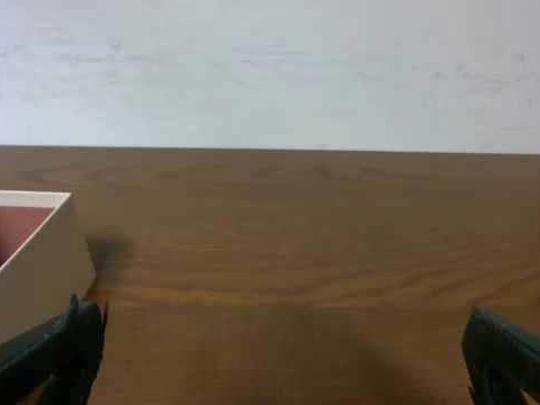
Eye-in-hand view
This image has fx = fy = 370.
Distance between end-effector fingertips and the container at (27, 280)? Report lengths in centimeters. Round it. Digits only.

22

